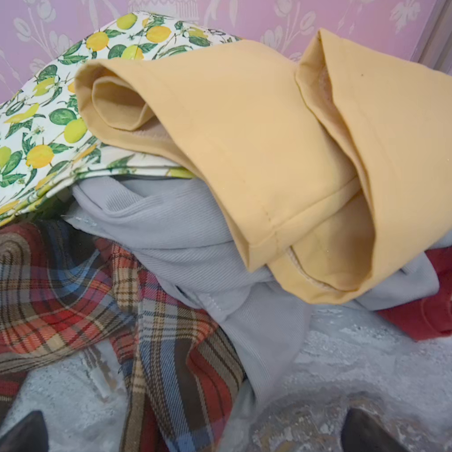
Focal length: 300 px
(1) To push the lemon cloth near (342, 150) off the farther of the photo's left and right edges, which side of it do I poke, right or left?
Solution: right
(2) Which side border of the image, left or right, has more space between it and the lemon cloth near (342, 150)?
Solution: left
